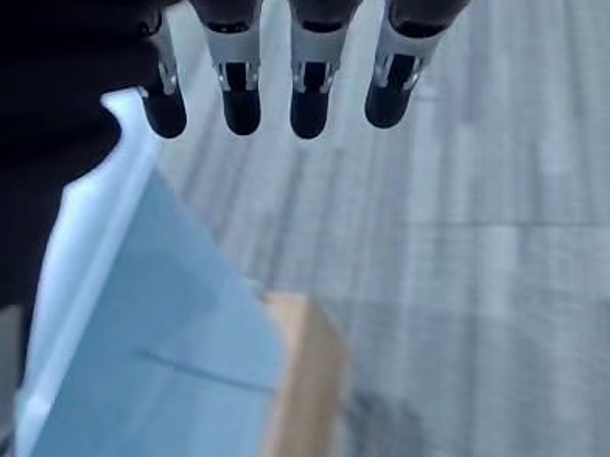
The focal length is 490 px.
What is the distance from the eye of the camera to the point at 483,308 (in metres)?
0.648

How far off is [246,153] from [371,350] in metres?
0.431

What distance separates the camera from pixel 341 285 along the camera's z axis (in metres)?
0.722

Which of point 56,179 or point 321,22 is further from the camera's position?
point 321,22

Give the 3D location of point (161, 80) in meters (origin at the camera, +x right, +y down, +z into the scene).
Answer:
(-0.047, -0.049, 0.154)

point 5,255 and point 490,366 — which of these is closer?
point 5,255

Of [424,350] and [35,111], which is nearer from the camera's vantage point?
[35,111]

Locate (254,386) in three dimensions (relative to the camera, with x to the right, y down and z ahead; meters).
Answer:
(-0.045, 0.136, 0.428)

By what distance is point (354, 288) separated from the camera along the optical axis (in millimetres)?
713

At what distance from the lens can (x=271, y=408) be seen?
18.29 inches

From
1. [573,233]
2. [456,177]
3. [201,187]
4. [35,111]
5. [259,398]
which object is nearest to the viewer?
[35,111]

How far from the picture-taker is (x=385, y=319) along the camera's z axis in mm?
678

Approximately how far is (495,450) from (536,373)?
97 mm

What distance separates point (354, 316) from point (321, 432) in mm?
178

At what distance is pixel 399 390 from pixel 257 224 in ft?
1.117

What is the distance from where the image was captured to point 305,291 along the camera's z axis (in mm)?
734

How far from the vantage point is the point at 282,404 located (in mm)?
471

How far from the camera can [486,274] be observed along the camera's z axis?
2.193ft

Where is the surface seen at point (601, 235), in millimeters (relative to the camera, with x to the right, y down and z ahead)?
(360, 7, 648)

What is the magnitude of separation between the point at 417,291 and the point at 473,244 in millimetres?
98

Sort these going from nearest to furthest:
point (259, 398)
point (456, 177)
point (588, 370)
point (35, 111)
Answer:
point (35, 111) < point (259, 398) < point (588, 370) < point (456, 177)

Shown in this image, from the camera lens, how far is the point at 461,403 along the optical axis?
606 mm

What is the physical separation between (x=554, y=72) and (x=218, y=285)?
0.667m
